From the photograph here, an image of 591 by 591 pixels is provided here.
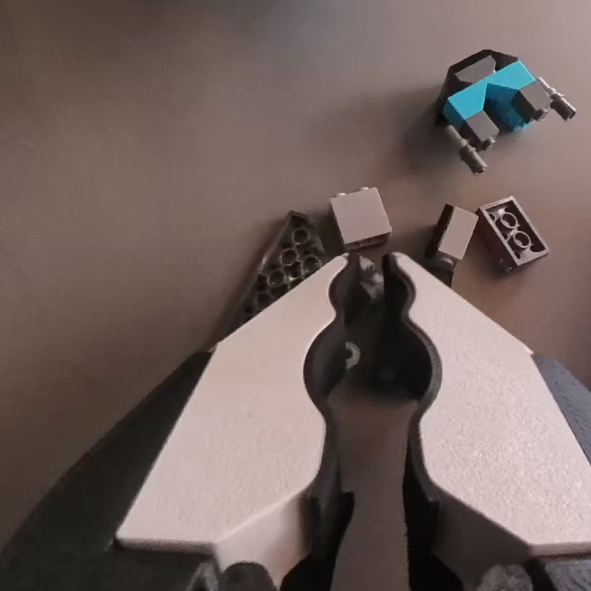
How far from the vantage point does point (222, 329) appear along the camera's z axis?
0.16 meters

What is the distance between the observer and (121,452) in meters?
0.08

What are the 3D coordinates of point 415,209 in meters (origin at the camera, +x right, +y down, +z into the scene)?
(0.043, -0.030, 0.173)

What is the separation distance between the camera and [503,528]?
0.06 metres

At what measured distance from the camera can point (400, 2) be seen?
0.650 feet

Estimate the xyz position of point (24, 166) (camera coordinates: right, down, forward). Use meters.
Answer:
(-0.085, -0.041, 0.183)

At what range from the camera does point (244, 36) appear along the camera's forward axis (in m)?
0.20

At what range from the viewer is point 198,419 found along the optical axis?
3.32 inches

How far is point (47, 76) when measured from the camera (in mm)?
193

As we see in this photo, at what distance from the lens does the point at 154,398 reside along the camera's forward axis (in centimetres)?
9.0

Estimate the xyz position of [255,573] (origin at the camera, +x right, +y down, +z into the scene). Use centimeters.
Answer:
(-0.4, 3.3, 6.1)

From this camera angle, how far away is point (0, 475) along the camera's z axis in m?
0.15
